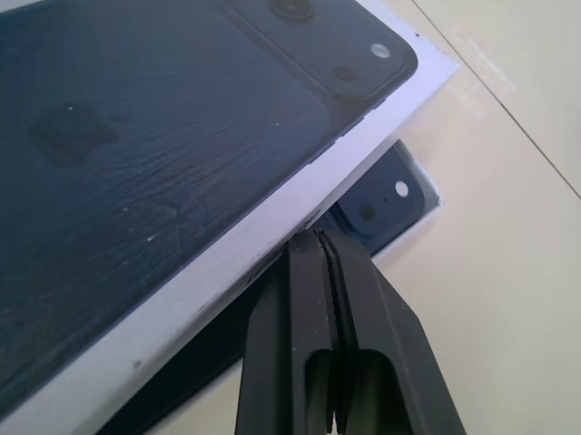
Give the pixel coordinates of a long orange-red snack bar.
no long orange-red snack bar in view
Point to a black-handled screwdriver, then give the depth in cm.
no black-handled screwdriver in view
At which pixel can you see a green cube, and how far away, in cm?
green cube not found
Depth estimate for pixel (229, 38), please. [cm]
10.1
Where in the image do you see any box, and how far from the camera (in cm)?
(423, 218), 14.6 cm
